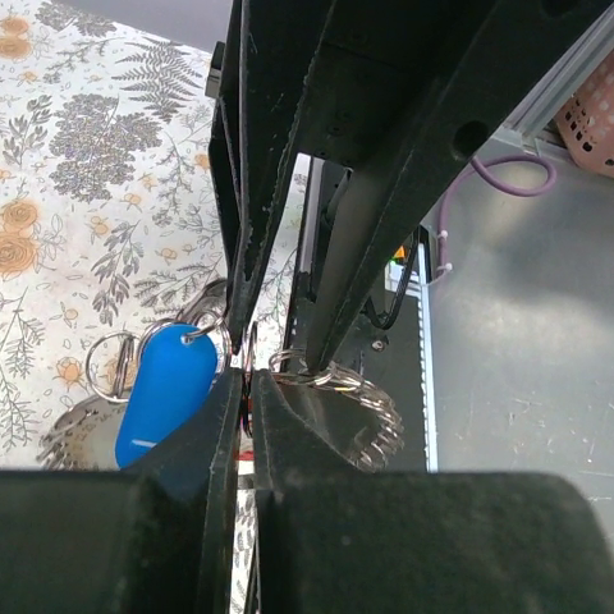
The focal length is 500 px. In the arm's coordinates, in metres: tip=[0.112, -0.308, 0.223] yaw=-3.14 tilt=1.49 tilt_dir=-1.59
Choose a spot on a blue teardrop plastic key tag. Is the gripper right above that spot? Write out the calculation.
Blue teardrop plastic key tag: at (178, 370)
Going straight down, the gripper lands at: (168, 528)
Gap right in the image ≈ -0.020 m, ignoring height (the point only appears right of the landing spot because of the viewpoint)
Gap up in the image ≈ -0.002 m
Image right, in the arm's axes = (cos(yaw), sin(yaw)) = (cos(-3.14), sin(-3.14)) = (-1.000, -0.002)
Image up, in the arm's axes = (-sin(yaw), cos(yaw)) = (0.002, -1.000)
Move = gap right × image right + gap up × image up = -0.020 × (-1.000, -0.002) + (-0.002) × (0.002, -1.000) = (0.020, 0.002) m
New position = tip + move = (0.112, -0.308) + (0.020, 0.002) = (0.132, -0.306) m
Distance to move = √(0.020² + 0.002²) = 0.02010 m
Lined up (within 0.02 m)? 0.02010 ≥ 0.02, so no
